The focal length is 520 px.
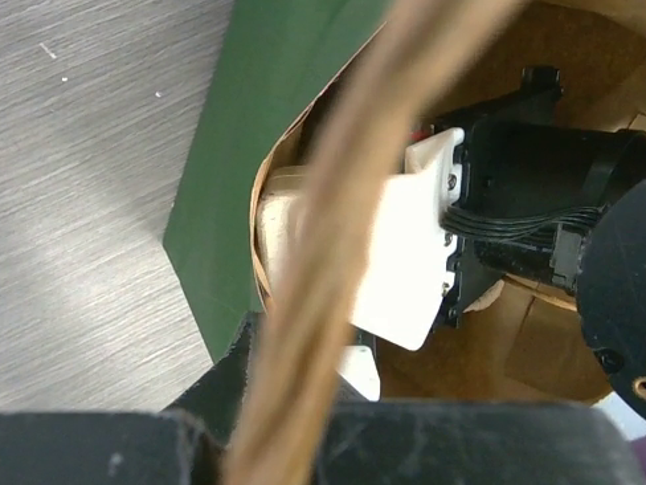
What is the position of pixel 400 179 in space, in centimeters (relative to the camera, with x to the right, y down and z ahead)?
(2.4, -2.0, 16.9)

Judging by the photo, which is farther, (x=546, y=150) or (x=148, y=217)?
(x=148, y=217)

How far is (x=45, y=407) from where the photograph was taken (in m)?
0.361

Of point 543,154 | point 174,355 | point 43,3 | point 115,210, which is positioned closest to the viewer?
point 543,154

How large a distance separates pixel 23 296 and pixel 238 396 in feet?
1.025

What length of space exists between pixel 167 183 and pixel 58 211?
0.072 metres

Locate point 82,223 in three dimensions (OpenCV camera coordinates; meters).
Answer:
(-0.159, -0.013, 0.334)

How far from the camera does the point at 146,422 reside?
0.032 metres

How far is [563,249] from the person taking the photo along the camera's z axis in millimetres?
169

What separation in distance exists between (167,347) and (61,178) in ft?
0.471

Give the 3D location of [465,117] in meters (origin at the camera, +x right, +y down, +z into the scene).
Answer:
(0.048, -0.042, 0.180)

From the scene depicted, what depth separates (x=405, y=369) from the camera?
0.227m

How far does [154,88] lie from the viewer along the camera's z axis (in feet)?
1.068

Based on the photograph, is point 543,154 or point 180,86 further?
point 180,86

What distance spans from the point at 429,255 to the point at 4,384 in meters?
0.322

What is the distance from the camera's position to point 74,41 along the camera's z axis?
302 mm

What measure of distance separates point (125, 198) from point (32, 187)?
57 millimetres

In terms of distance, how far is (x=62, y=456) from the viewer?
3.0 cm

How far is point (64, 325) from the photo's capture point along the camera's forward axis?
0.349m

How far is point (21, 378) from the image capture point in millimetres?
349

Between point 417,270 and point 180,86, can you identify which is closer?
point 417,270

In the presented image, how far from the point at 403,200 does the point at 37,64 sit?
0.251 meters

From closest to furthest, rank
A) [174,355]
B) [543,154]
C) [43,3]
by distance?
[543,154]
[43,3]
[174,355]
